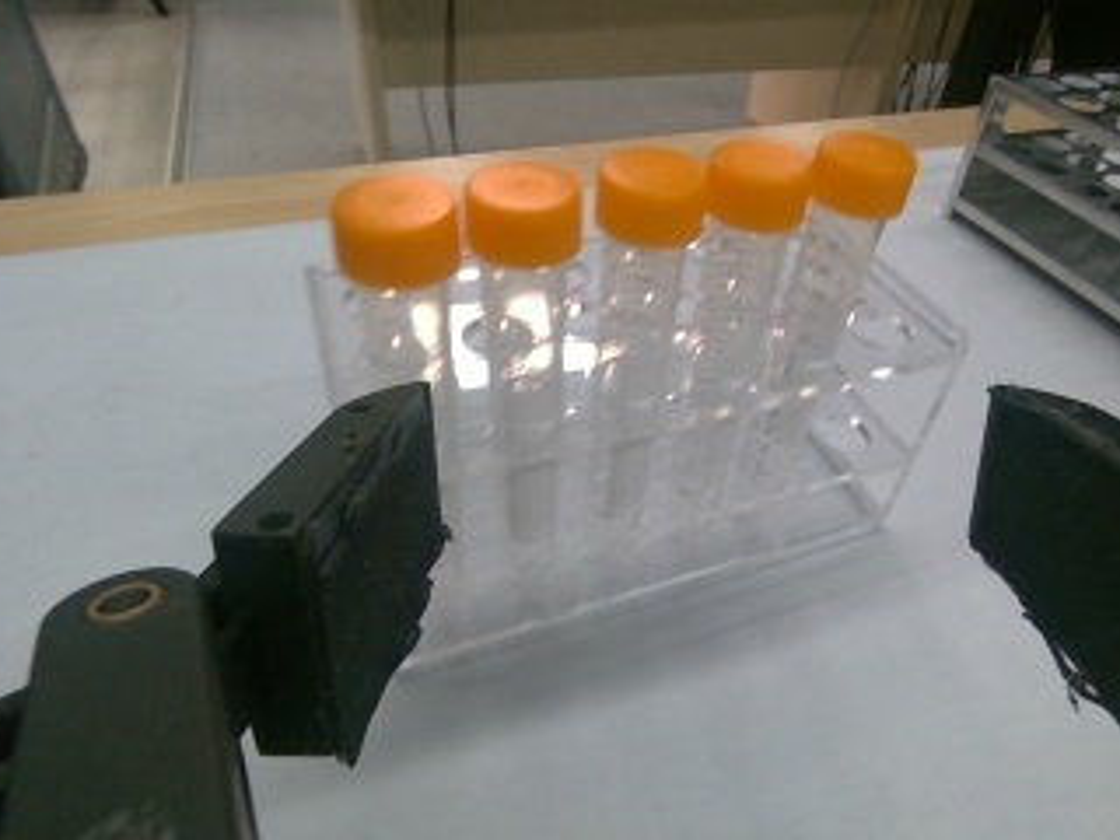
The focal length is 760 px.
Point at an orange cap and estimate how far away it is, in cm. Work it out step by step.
Pixel: (523, 197)
Endpoints: (467, 213), (579, 213)
Size in pixels = 579 − 467 = 112 px
Real size ≈ 1.9 cm
Distance from the camera = focal length × real size ÷ size in pixels = 760 × 1.9 ÷ 112 = 12.9 cm
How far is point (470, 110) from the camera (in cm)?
227.3
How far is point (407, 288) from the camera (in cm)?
12.6
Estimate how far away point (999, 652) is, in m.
0.210
